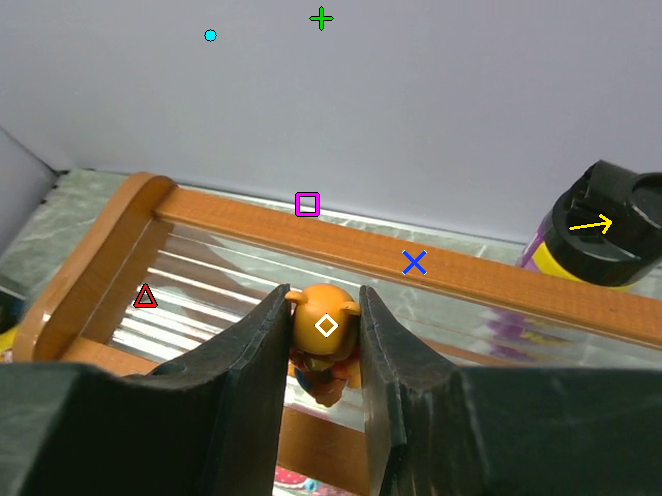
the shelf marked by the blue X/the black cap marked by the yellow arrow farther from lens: the black cap
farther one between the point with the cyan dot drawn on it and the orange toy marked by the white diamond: the point with the cyan dot drawn on it
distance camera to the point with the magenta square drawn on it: 56.8 cm
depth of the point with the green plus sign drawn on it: 32.3 cm
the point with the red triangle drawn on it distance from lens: 20.4 cm
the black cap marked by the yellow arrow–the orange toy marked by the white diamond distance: 17.7 cm
